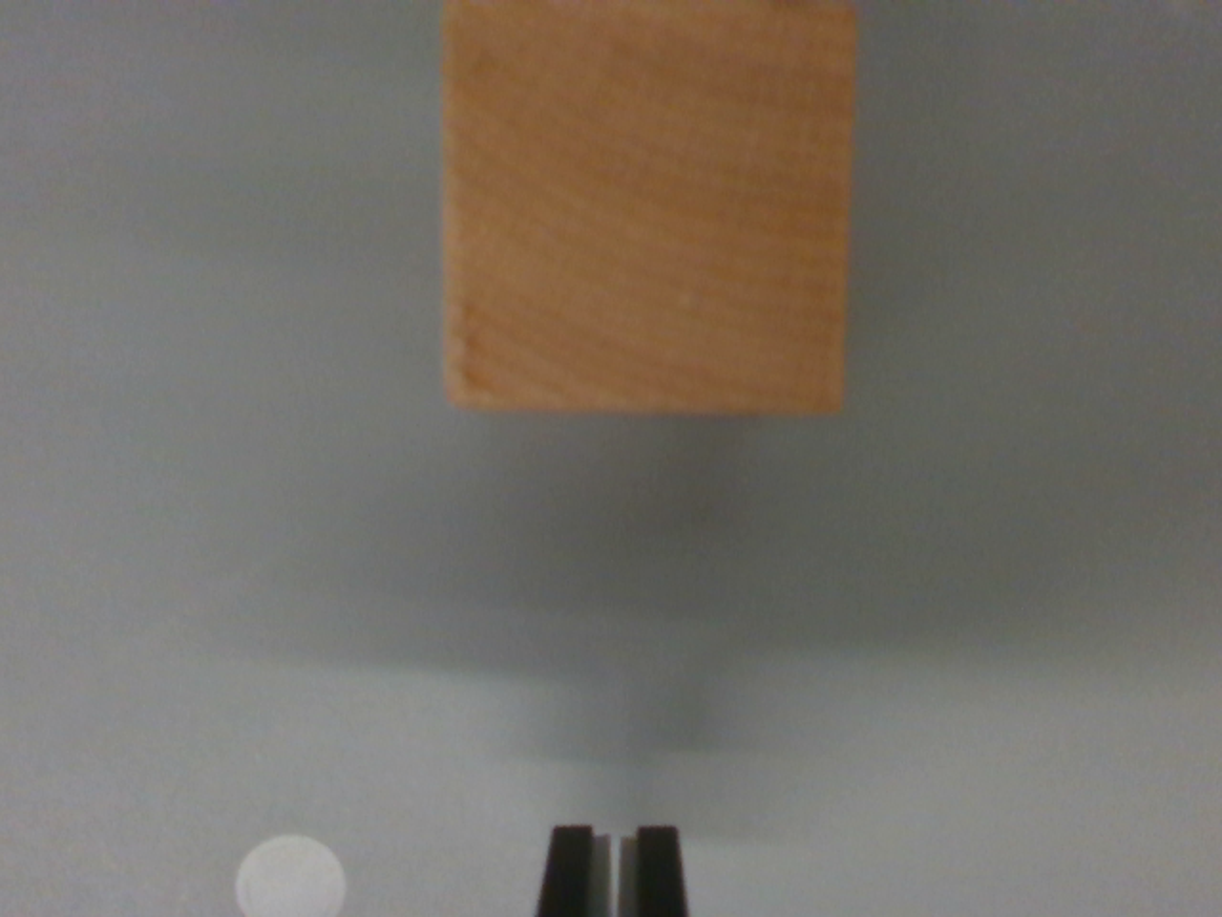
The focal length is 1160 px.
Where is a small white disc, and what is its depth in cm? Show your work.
Position in the image: (289, 879)
Opposite edges: (235, 875), (344, 875)
Size in the image = 344 - 235 = 109 px
Real size: about 1.5 cm
Depth = focal length * real size / size in the image = 1160 * 1.5 / 109 = 16.0 cm
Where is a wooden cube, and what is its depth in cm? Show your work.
Position in the image: (648, 201)
Opposite edges: (443, 207), (848, 207)
Size in the image = 848 - 443 = 405 px
Real size: about 4.3 cm
Depth = focal length * real size / size in the image = 1160 * 4.3 / 405 = 12.3 cm
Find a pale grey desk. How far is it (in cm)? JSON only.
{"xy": [212, 480], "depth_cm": 16.6}
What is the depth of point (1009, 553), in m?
0.17
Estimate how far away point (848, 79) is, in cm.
12.4
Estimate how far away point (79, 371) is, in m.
0.16
